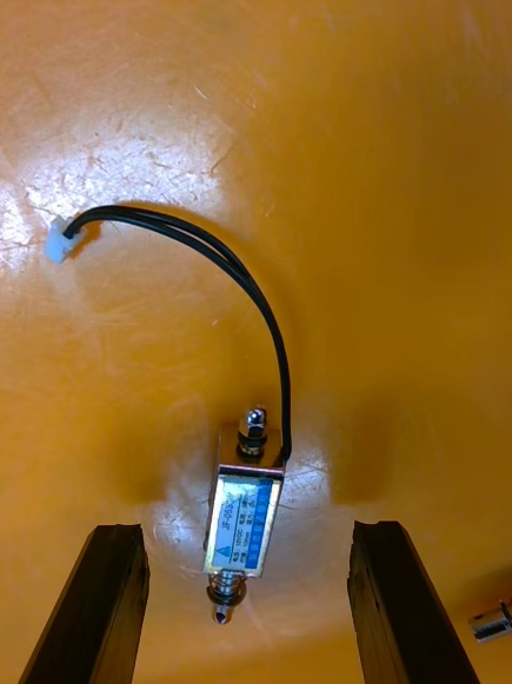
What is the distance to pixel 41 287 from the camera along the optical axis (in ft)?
0.31

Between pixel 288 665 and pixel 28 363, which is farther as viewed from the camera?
pixel 288 665

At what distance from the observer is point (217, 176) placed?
0.283ft

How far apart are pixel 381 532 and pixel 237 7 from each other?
104 mm

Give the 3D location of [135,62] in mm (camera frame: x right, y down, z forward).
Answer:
(-21, -50, 79)

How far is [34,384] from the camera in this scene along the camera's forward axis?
4.00 inches

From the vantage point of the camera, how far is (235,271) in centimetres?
9.1

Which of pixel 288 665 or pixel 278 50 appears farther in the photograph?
pixel 288 665

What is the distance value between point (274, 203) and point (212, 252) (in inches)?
0.61

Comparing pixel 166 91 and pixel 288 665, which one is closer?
pixel 166 91

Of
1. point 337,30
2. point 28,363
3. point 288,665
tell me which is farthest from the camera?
point 288,665

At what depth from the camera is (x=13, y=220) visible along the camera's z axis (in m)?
0.09

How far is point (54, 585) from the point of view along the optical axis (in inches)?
4.88

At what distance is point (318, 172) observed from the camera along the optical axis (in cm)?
8.6

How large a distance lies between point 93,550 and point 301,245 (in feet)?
0.24

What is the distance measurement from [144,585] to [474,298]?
0.10m

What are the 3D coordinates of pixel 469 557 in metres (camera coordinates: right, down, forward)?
(0.055, 0.055, 0.121)

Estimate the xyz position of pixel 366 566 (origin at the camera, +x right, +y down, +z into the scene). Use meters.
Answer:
(0.022, 0.044, 0.092)

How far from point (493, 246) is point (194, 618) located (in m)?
0.12

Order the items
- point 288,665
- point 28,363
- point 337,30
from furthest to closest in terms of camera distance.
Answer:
point 288,665 → point 28,363 → point 337,30

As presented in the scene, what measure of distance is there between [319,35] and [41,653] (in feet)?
0.37

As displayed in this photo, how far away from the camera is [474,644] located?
133 millimetres

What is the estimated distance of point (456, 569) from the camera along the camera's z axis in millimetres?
123
